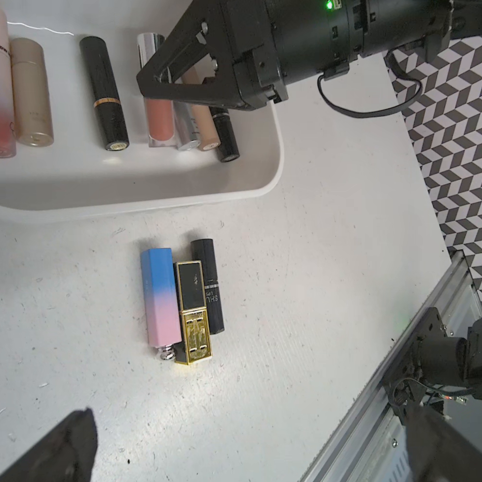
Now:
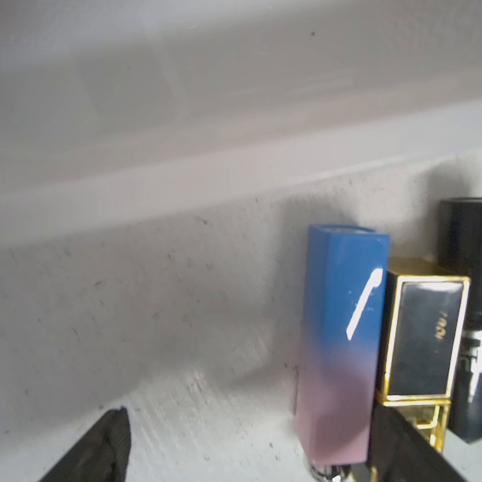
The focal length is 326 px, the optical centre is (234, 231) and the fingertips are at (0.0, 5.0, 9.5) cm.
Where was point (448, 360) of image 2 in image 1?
[201, 292]
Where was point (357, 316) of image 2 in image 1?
[165, 280]
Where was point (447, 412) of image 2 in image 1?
[206, 315]
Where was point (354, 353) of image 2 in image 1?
[167, 294]
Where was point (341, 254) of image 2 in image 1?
[154, 255]
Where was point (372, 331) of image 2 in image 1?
[171, 284]
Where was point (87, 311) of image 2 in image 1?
[31, 293]
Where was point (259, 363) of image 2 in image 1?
[120, 317]
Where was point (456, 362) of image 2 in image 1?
[205, 295]
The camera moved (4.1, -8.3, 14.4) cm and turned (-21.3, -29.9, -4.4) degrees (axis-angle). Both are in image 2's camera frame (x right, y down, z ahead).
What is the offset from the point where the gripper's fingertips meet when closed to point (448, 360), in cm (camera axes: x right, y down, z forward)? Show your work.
In image 1: (201, 292)
Lens distortion: small
With the camera's turn undone = (201, 292) rotated by (21.3, 29.9, 4.4) degrees = (382, 171)
Disparity in y = 171 - 360 = -189 px
Pixels from centre = 171 - 231 = -60 px
Depth = (focal length · move down - pixels from centre · move ahead) / disparity = (326 · (-8.3) - (-60) · 14.4) / (-189) = (-2705.8 - (-864)) / (-189) = -1841.8 / (-189) = 9.7 cm
Right of the camera ≈ 6.3 cm
Down from the camera ≈ 3.6 cm
Offset = (right, down, depth) - fingertips = (6.3, 3.6, 9.7) - (0.0, 5.0, 9.5) = (6.3, -1.4, 0.2) cm
If I closed now, would that point be between the fingertips? no
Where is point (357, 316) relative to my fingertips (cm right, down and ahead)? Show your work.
In image 1: (165, 280)
Lens distortion: small
With the camera's turn undone = (165, 280) rotated by (21.3, 29.9, 4.4) degrees = (343, 155)
Disparity in y = 155 - 316 = -161 px
Pixels from centre = 155 - 231 = -76 px
Depth = (focal length · move down - pixels from centre · move ahead) / disparity = (326 · (-8.3) - (-76) · 14.4) / (-161) = (-2705.8 - (-1094.4)) / (-161) = -1611.4 / (-161) = 10.0 cm
Right of the camera ≈ 3.8 cm
Down from the camera ≈ 2.4 cm
Offset = (right, down, depth) - fingertips = (3.8, 2.4, 10.0) - (0.0, 5.0, 9.5) = (3.8, -2.6, 0.5) cm
If I closed now, would that point be between the fingertips? no
